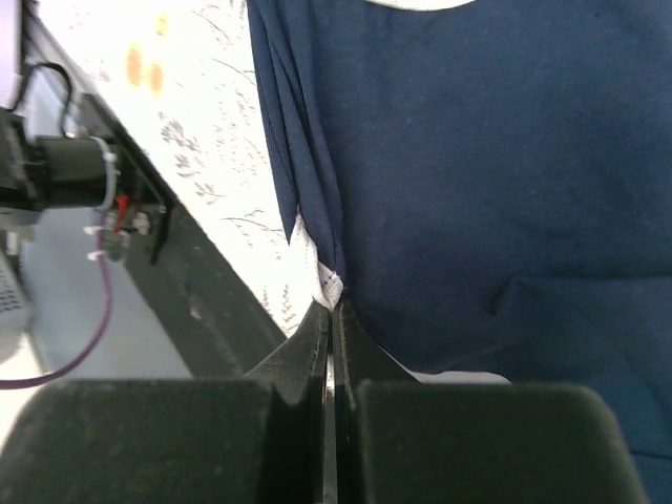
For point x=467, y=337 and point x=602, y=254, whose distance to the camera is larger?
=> point x=467, y=337
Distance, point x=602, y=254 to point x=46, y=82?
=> 612 mm
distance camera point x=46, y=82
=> 500 mm
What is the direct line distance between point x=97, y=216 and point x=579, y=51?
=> 460 mm
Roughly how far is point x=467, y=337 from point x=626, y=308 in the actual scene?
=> 54 mm
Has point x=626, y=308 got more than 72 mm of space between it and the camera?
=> yes
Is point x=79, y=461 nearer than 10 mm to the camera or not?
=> no
